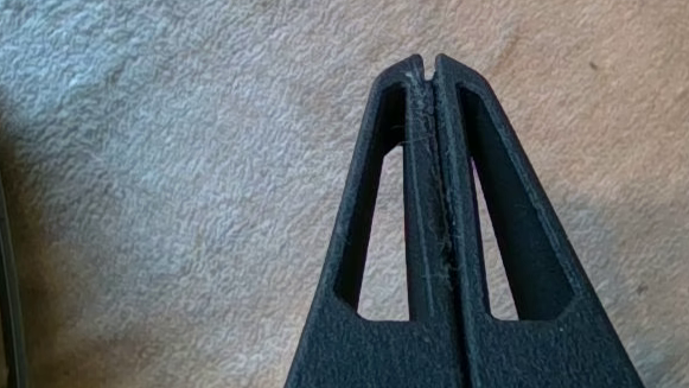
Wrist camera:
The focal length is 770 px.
- depth at the spot at pixel (2,81): 637 millimeters.
- the spot at pixel (31,234) depth from viewpoint: 638 millimeters.
- distance from camera to the spot at pixel (50,29): 635 millimeters.
